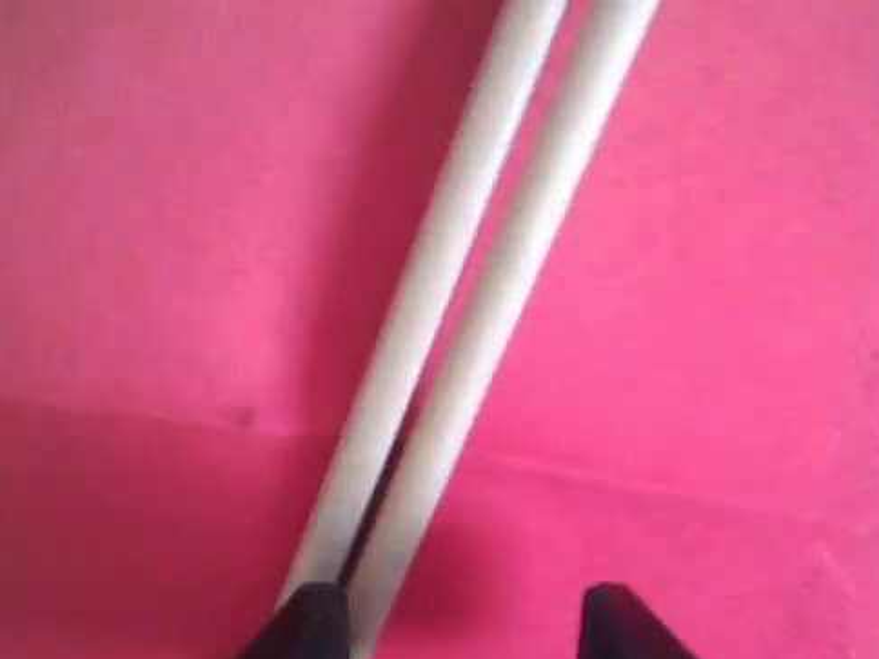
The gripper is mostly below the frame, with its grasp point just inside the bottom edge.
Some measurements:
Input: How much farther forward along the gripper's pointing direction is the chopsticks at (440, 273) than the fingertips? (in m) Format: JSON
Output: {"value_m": 0.016}
